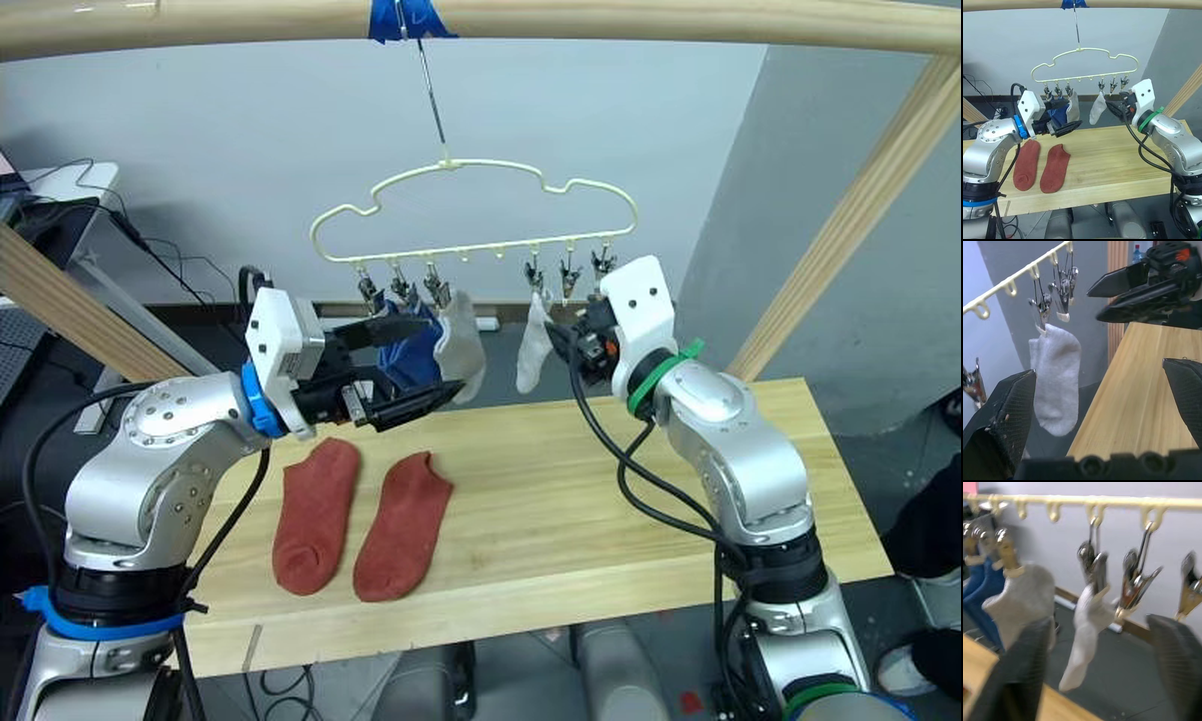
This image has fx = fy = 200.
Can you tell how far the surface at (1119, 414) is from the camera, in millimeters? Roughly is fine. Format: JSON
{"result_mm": 353}

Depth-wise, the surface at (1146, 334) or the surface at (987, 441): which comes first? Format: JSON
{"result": "surface at (987, 441)"}

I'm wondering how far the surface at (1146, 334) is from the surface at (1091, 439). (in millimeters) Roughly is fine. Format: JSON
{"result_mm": 366}

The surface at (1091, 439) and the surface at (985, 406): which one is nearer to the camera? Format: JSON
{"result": "surface at (985, 406)"}

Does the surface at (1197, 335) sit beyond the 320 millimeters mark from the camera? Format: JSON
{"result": true}

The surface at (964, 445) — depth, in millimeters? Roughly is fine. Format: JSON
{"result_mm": 58}

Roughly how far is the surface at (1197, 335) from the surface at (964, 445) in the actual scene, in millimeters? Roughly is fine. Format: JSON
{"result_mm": 618}

